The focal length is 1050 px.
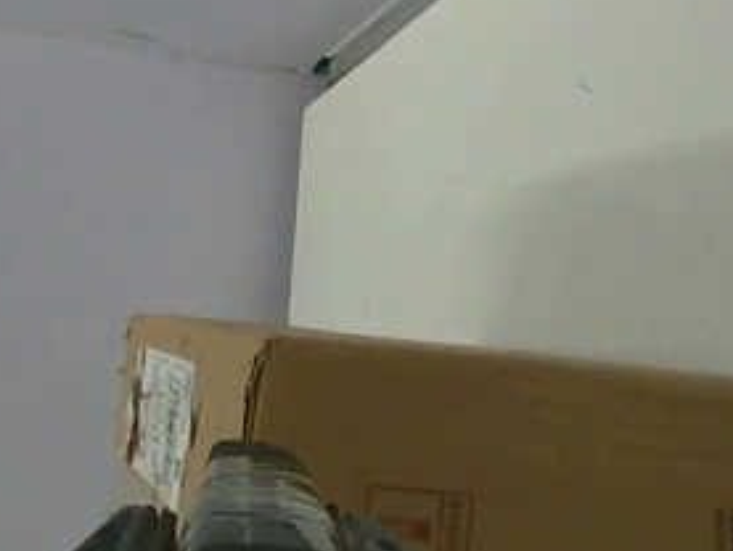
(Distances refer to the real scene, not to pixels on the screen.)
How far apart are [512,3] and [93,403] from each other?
0.531m

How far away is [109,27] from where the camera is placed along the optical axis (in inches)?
33.54

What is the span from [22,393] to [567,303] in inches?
22.12

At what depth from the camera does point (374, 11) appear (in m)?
0.758

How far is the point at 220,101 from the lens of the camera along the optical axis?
0.940m

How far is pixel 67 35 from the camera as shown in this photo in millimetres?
873

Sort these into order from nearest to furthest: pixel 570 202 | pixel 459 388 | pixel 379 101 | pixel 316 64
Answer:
pixel 459 388
pixel 570 202
pixel 379 101
pixel 316 64

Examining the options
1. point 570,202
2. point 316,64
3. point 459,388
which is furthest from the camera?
point 316,64

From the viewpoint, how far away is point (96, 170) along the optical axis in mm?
901

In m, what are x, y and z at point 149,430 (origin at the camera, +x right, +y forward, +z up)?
(-0.079, 0.379, -0.056)

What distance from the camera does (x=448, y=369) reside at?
272mm

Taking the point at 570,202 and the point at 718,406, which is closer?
the point at 718,406

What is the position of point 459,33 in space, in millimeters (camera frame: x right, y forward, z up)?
(54, 613, 143)

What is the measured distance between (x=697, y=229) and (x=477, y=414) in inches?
6.31

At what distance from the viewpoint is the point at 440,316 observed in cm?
60.3

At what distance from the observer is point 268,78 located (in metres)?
0.955

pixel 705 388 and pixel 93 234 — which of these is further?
pixel 93 234

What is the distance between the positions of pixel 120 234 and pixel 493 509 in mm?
689

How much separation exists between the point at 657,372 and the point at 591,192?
0.177 meters

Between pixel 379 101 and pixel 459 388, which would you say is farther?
pixel 379 101

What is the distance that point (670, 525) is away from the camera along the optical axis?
28.9 cm

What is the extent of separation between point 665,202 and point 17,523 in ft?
2.169

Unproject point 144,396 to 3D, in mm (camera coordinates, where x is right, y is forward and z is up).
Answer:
(-85, 394, -45)
